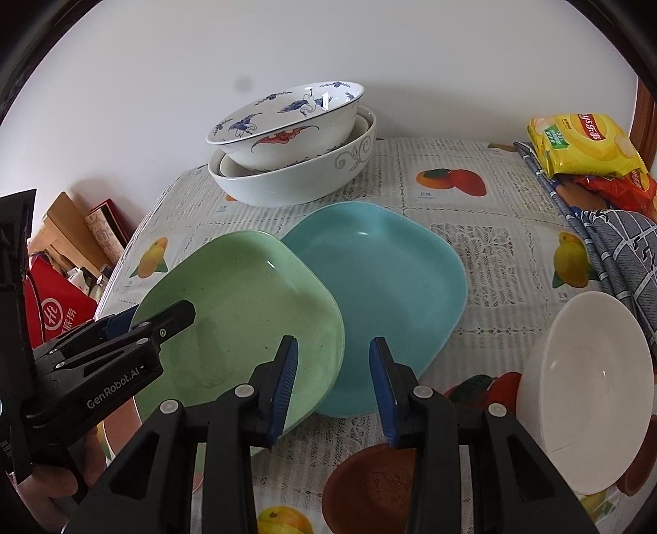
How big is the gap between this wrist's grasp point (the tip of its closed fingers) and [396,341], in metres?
0.05

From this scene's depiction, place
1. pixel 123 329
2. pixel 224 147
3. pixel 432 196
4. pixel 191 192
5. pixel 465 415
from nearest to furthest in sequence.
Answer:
pixel 465 415, pixel 123 329, pixel 224 147, pixel 432 196, pixel 191 192

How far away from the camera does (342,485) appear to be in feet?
0.33

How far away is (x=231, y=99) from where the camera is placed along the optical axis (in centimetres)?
30.5

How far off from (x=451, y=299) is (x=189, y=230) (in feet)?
1.02

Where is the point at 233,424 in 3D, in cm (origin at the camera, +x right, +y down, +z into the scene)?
(-2.9, 4.1, 6.0)

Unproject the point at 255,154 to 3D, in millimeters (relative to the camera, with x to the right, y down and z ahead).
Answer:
(-72, -115, 203)

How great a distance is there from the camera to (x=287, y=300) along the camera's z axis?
162 millimetres

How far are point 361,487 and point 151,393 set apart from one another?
145 mm

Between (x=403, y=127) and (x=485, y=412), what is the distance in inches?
15.21

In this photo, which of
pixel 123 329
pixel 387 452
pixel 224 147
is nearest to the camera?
pixel 387 452

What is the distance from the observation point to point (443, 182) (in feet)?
0.83

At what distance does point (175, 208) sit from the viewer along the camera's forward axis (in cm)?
33.6

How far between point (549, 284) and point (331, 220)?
205 mm

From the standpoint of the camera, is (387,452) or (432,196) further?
(432,196)

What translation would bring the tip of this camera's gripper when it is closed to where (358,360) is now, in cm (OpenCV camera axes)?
(1.5, 1.7, 3.2)

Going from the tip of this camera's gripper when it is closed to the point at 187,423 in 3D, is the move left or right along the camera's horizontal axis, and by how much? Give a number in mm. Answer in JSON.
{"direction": "left", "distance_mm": 47}

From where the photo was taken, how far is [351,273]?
0.20 m

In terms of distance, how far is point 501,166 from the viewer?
0.848 feet

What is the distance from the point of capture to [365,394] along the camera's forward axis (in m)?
0.14

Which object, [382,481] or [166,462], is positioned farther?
[382,481]

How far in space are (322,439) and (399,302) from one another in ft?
0.36

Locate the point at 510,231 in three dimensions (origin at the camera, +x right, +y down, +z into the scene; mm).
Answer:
(170, -47, 198)

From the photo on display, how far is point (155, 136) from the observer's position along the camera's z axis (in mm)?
348

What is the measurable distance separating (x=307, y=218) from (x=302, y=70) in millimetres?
259

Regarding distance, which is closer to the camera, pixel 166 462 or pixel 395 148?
pixel 166 462

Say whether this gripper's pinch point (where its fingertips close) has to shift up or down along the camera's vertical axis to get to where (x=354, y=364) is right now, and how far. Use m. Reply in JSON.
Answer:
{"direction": "down", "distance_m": 0.019}
